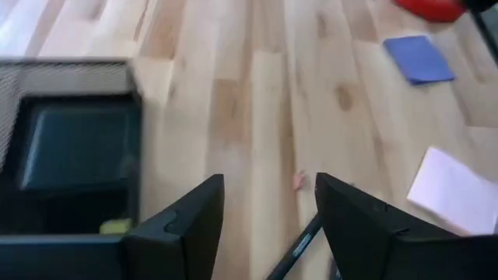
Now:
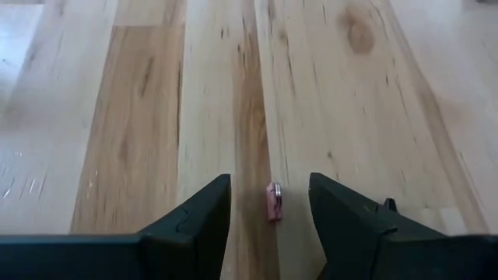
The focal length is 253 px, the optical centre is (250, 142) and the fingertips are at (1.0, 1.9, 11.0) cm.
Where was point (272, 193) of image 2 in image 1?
[299, 174]
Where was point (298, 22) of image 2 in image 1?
[313, 88]
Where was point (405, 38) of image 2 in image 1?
[370, 105]
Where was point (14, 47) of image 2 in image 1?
[161, 83]
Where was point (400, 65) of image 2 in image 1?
[365, 120]
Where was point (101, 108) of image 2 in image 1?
[212, 122]
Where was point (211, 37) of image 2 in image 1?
[265, 91]
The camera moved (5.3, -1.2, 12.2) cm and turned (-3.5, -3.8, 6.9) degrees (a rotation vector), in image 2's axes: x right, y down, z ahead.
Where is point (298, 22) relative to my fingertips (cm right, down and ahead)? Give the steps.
Same point in image 1: (313, 88)
Lens distortion: small
Without the rotation = (313, 88) rotated by (3.5, 3.8, -6.9) degrees = (324, 62)
Disparity in y = 62 - 22 = 40 px
Pixels from centre = 62 - 142 = -80 px
Depth = (focal length × move down - pixels from centre × move ahead) / disparity = (253 × (-1.2) - (-80) × 12.2) / 40 = (-303.6 - (-976)) / 40 = 672.4 / 40 = 16.8 cm
Right of the camera = (x - centre x) × depth / focal length = (298 - 250) × 16.8 / 253 = 3.2 cm
Down from the camera = (y - centre y) × depth / focal length = (22 - 142) × 16.8 / 253 = -8.0 cm
From the fingertips = (right, down, depth) - fingertips = (3.2, -8.0, 16.8) - (1.0, 1.9, 11.0) = (2.2, -9.9, 5.8) cm
Between the fingers? no
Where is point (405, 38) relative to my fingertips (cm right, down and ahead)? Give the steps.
Same point in image 1: (370, 105)
Lens distortion: small
Without the rotation = (370, 105) rotated by (3.5, 3.8, -6.9) degrees = (386, 72)
Disparity in y = 72 - 38 = 34 px
Pixels from centre = 72 - 142 = -70 px
Depth = (focal length × move down - pixels from centre × move ahead) / disparity = (253 × (-1.2) - (-70) × 12.2) / 34 = (-303.6 - (-854)) / 34 = 550.4 / 34 = 16.2 cm
Right of the camera ≈ 10.1 cm
Down from the camera ≈ -6.7 cm
From the fingertips = (right, down, depth) - fingertips = (10.1, -6.7, 16.2) - (1.0, 1.9, 11.0) = (9.1, -8.6, 5.2) cm
Between the fingers? no
